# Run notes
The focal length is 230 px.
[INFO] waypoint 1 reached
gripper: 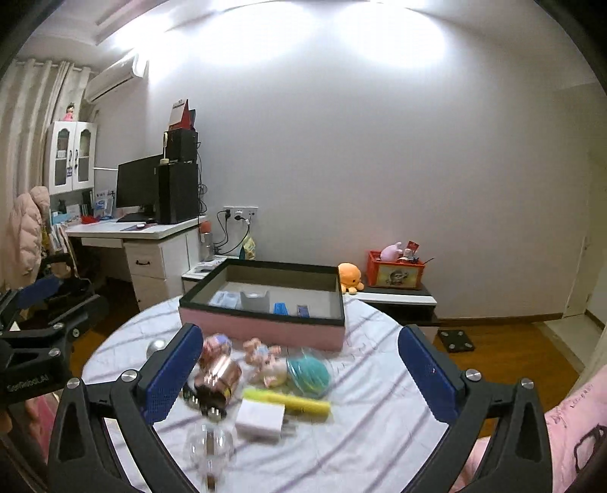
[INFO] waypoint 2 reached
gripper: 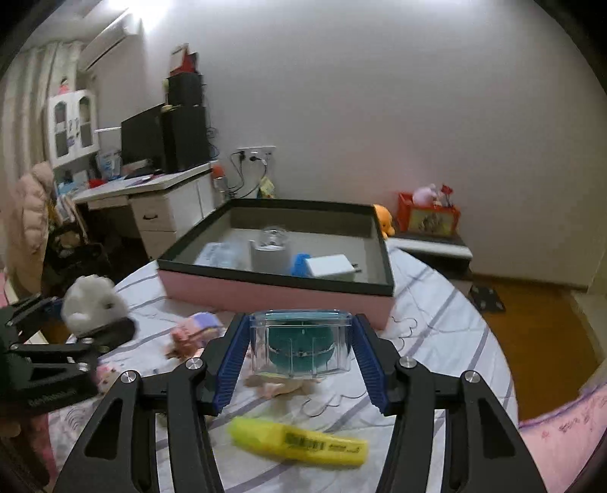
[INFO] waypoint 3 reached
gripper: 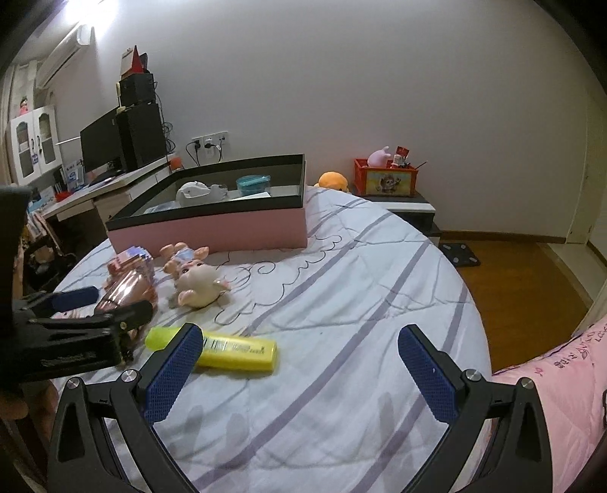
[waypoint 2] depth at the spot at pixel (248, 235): 424 millimetres.
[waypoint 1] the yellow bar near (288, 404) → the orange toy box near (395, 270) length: 1189 millimetres.
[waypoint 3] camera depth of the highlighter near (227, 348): 140 millimetres.
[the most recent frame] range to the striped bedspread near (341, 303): 180 millimetres.
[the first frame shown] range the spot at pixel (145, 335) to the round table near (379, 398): 385 millimetres.
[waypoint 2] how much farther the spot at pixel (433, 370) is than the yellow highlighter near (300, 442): 52 millimetres.
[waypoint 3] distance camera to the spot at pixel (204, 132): 1189 millimetres.
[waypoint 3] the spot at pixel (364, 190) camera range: 1160 millimetres.
